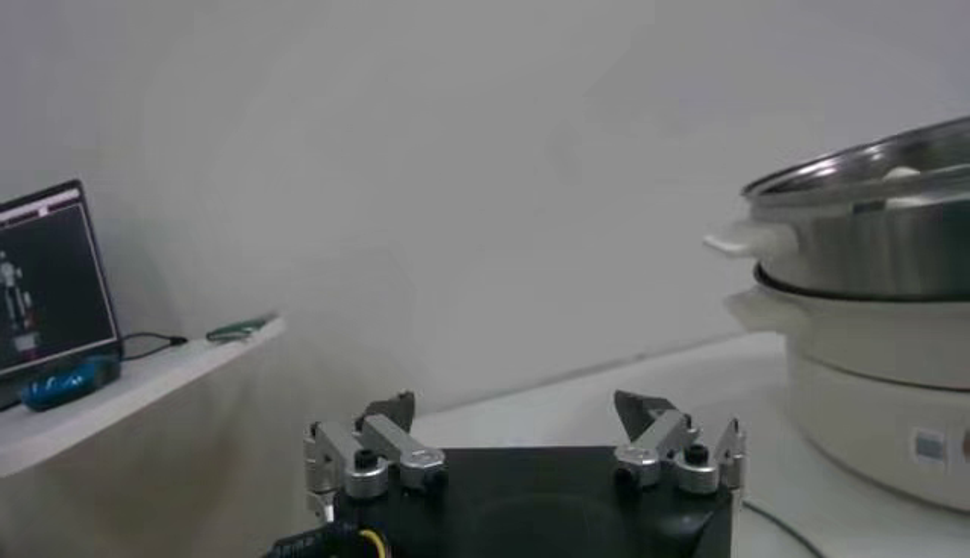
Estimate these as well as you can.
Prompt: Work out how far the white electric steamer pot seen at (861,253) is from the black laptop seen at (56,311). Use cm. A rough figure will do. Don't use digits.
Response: Ninety centimetres.

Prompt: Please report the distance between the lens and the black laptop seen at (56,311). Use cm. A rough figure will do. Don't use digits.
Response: Sixty-seven centimetres.

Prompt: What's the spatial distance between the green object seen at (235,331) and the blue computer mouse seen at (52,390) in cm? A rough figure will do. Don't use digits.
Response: Sixteen centimetres.

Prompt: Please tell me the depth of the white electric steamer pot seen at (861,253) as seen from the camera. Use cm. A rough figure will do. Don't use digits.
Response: Thirty centimetres.

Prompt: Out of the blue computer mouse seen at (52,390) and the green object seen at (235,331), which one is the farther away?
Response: The green object.

